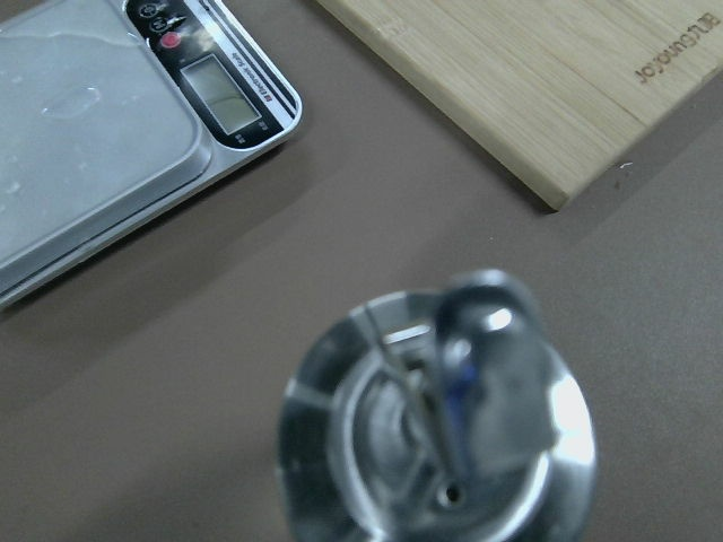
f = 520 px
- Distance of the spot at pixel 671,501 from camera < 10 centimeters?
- No
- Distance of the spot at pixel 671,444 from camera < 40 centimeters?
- Yes
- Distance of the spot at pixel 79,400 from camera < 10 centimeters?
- No
